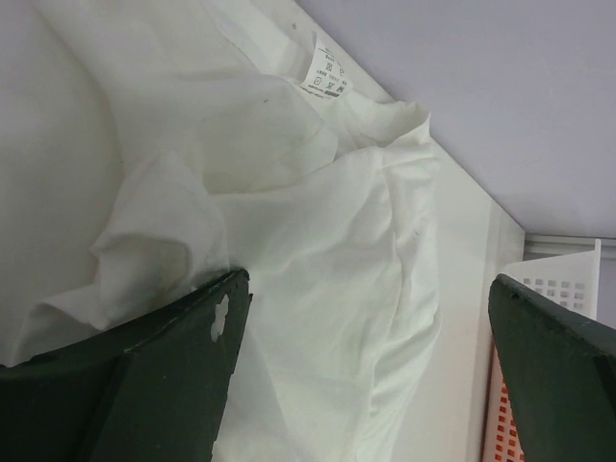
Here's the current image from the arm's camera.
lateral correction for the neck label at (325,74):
Left by 1.7 cm
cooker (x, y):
No cooker visible
